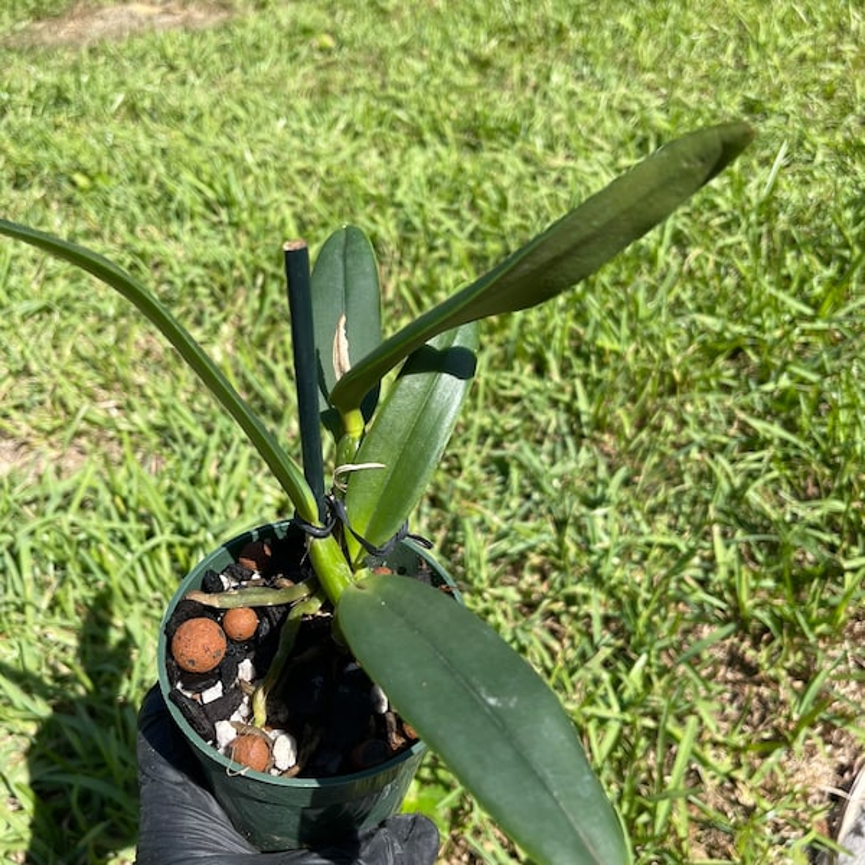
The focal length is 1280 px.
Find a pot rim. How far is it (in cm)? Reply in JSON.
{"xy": [209, 747], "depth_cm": 43.5}
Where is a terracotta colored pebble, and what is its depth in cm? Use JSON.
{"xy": [199, 645], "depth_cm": 44.9}
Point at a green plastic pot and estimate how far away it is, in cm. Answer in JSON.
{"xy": [280, 795], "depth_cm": 43.6}
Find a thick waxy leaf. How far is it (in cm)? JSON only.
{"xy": [567, 247], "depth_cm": 35.0}
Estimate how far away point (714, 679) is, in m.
0.632
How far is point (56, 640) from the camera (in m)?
0.630
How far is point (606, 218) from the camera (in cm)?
34.3
